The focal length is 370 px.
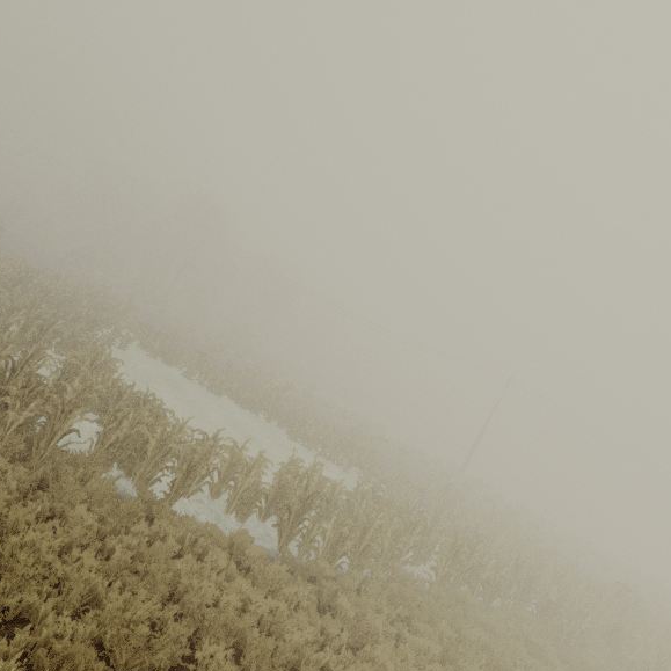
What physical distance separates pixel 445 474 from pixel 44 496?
31295mm

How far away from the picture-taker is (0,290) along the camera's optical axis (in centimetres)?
1451

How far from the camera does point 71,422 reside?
7748mm

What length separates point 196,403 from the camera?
20112mm

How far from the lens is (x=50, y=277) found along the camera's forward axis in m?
21.3

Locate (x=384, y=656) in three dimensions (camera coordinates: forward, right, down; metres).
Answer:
(6.73, 0.89, 5.94)

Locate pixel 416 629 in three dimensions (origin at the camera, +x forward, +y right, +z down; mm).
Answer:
(9170, 2029, 7418)

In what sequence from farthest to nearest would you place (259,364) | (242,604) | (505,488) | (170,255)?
(505,488) > (170,255) > (259,364) > (242,604)

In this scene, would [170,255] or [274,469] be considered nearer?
[274,469]

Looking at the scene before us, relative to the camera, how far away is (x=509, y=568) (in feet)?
47.3

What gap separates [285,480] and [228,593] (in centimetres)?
547

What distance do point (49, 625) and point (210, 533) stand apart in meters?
3.65

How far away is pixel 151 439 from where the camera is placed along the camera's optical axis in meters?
9.20

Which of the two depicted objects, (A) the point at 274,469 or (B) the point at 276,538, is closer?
(B) the point at 276,538

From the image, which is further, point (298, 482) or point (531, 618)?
point (531, 618)

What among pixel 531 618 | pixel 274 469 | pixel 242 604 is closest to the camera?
pixel 242 604

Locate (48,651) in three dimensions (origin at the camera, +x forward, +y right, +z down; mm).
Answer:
(4641, -3670, 4049)

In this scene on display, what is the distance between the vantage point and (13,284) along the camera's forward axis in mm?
15230

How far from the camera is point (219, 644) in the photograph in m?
5.65

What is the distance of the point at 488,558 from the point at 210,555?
10.0 meters

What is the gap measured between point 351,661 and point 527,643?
25.0ft
